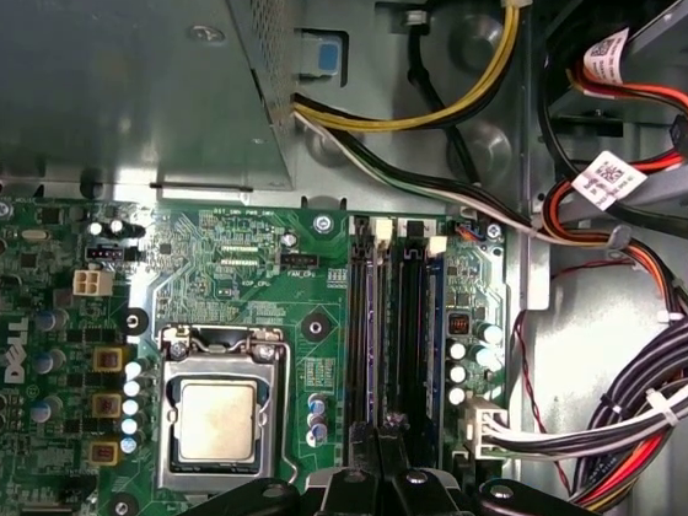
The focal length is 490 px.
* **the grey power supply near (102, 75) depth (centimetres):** 9.5
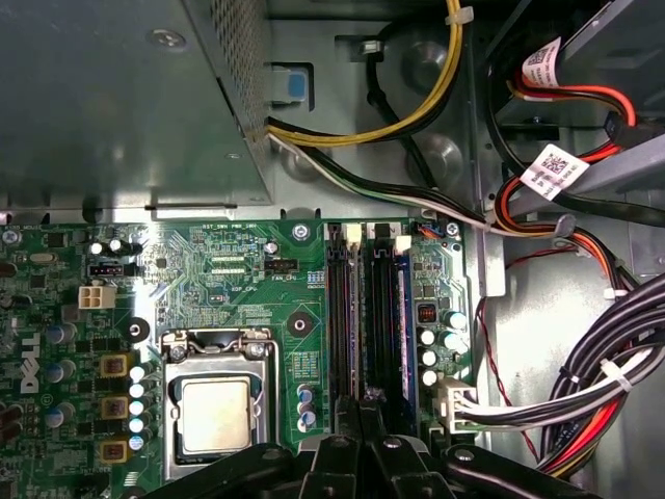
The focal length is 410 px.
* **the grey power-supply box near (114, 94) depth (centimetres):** 8.6
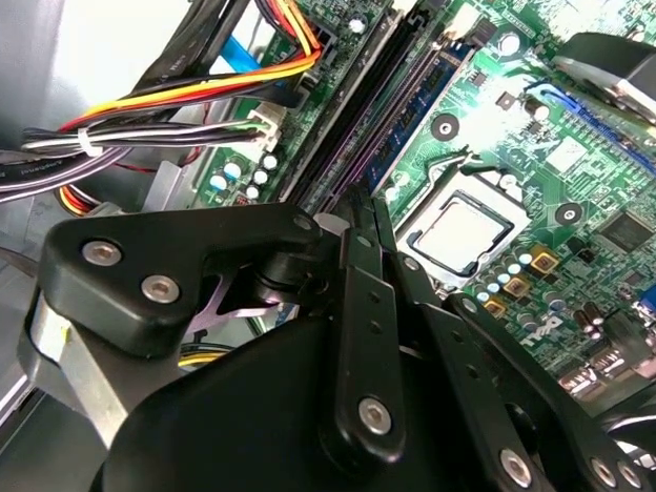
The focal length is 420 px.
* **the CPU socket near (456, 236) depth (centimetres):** 20.1
